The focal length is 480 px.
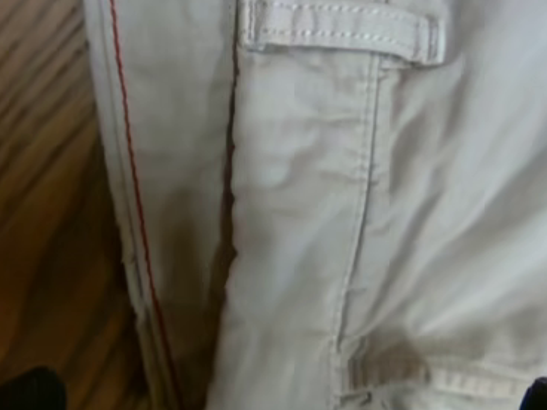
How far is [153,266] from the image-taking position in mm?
134

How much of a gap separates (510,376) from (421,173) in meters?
0.07

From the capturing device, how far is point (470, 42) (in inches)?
5.24

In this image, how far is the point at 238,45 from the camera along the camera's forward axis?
0.12 metres

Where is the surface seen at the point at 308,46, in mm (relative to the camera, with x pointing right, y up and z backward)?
(9, 39, -121)

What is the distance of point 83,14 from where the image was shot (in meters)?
0.12

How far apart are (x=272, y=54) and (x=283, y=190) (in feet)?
0.11

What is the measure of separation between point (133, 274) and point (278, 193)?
47 mm

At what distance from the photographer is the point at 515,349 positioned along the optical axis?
14.4cm

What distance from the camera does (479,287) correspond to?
0.464ft

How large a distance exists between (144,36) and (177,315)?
0.245 ft

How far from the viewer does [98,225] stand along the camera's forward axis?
131 mm

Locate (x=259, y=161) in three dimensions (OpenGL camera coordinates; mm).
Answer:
(-3, 11, -122)

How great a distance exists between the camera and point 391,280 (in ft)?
0.45

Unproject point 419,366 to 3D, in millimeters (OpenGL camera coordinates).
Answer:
(43, -47, -137)

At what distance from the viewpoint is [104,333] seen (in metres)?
0.14

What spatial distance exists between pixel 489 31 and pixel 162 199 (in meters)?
0.10
